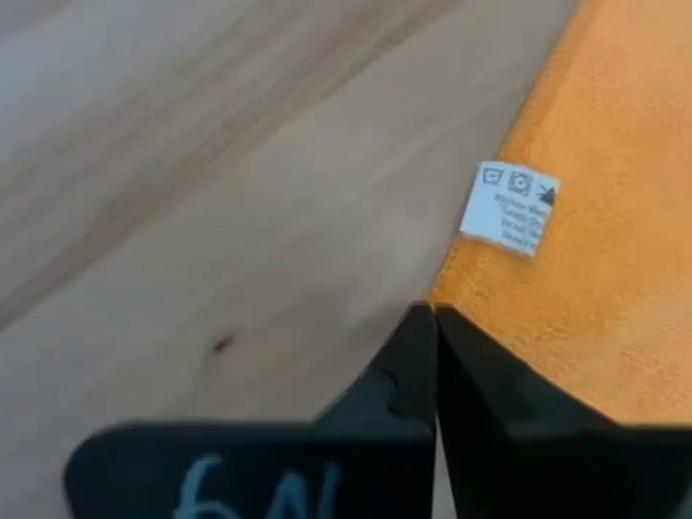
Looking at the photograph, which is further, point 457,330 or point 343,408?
point 457,330

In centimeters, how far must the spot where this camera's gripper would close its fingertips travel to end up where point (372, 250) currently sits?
2.4

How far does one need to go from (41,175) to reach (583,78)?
128 millimetres

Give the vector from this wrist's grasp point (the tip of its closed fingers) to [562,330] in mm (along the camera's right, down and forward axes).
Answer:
(35, -1, 5)

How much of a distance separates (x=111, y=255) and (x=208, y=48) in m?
0.05

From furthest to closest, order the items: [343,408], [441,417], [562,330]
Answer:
[562,330]
[441,417]
[343,408]

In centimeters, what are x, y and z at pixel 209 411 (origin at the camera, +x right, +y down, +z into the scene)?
(-2.8, 3.1, 9.8)

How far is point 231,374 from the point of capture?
0.327 ft

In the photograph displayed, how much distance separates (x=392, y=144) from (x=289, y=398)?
0.204 feet

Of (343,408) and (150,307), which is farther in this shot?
(150,307)

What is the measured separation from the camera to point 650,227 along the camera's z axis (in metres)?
0.12

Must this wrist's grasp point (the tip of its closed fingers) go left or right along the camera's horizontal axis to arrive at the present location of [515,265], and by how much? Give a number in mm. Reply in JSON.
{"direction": "right", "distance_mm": 23}

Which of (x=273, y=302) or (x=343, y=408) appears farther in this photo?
(x=273, y=302)

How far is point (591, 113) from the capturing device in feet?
0.39

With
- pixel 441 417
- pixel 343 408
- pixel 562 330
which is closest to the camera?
pixel 343 408

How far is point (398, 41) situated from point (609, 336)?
9.1 cm

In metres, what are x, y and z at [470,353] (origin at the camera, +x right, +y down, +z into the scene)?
(0.021, 0.016, 0.079)

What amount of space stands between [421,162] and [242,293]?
51 millimetres

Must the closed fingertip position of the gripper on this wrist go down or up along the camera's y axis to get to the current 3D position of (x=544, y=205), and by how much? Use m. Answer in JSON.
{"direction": "up", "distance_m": 0.032}

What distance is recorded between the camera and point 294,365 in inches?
4.02

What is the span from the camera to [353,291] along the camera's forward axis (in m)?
0.11

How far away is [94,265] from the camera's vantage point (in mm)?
97

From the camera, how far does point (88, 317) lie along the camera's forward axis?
0.10 m

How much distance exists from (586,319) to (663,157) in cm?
4.9

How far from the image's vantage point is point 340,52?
11.1cm

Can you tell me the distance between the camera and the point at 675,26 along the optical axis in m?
0.12

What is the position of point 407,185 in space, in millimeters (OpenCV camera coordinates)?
(15, -18, 110)
